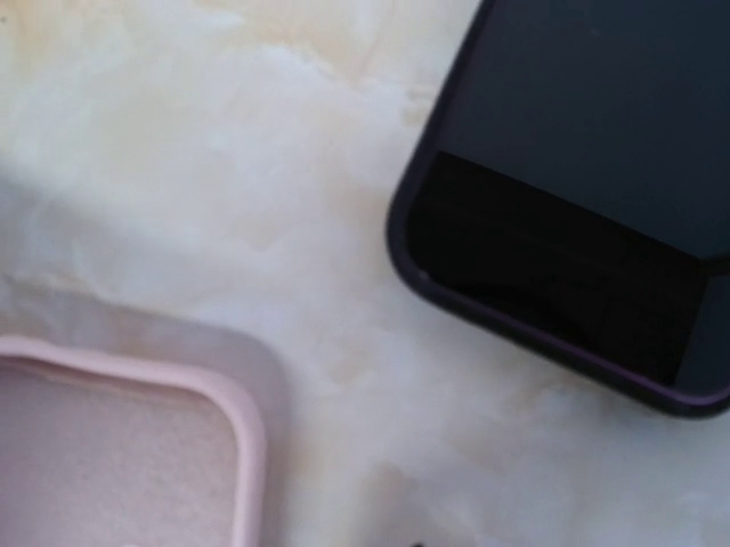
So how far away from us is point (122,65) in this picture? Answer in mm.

~119 millimeters

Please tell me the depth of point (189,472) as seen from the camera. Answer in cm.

~10.9 centimeters

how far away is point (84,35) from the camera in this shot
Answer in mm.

~120 millimeters

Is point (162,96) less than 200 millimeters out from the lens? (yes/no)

yes

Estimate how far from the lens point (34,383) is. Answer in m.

~0.113 meters

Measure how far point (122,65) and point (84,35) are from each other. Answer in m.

~0.014 meters

